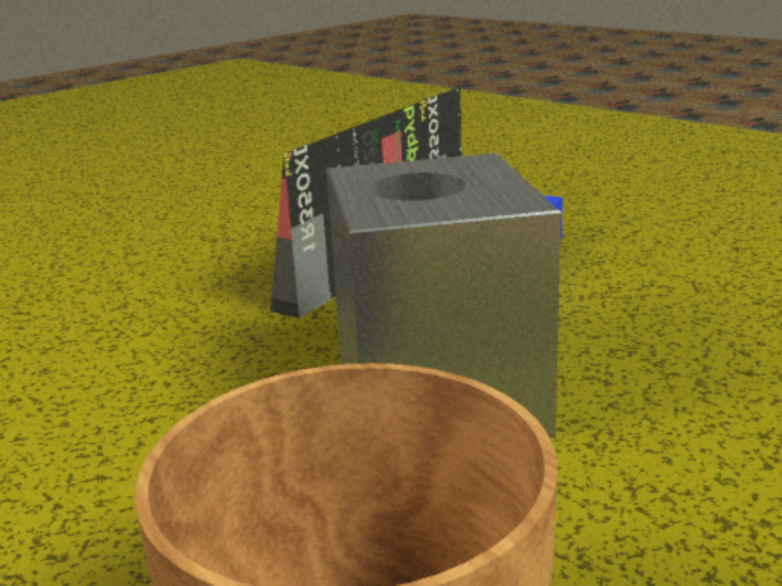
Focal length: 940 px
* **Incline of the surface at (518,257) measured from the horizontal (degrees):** 90
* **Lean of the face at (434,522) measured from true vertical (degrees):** 7
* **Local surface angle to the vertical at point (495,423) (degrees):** 0
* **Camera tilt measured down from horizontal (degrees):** 23
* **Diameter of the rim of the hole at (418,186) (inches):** 1
